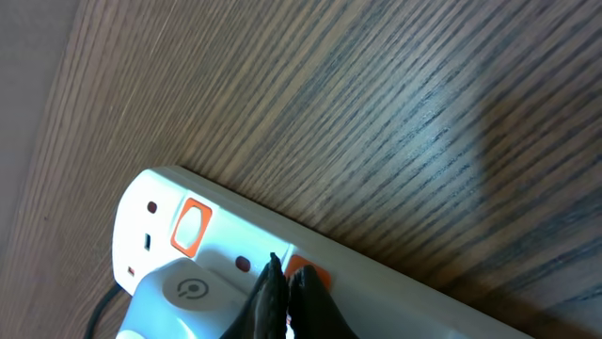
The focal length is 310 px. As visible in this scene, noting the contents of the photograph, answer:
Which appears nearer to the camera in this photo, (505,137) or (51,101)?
(505,137)

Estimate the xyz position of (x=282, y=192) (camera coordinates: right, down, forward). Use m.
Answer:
(-0.007, 0.010, 0.128)

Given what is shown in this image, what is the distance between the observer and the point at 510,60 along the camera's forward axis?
0.276ft

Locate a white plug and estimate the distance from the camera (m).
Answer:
[179,292], 0.091 m

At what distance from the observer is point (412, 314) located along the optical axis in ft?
0.282

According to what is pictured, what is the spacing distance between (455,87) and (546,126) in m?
0.026

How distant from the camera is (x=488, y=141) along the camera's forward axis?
0.292 ft

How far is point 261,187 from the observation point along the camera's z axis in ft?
0.438

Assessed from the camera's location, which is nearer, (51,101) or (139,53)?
(139,53)

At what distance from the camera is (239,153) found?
0.138 m

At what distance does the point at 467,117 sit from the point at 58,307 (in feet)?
1.083

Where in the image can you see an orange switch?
(323,276)

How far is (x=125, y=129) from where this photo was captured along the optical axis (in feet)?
0.593

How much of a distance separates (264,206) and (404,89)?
74 millimetres

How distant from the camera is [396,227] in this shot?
105 mm

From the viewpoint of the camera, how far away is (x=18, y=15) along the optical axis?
18.7 centimetres

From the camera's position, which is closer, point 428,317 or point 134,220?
point 428,317

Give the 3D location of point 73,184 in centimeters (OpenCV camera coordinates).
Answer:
(-16.3, 1.2, 22.0)

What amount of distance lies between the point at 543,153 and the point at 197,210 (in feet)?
0.391
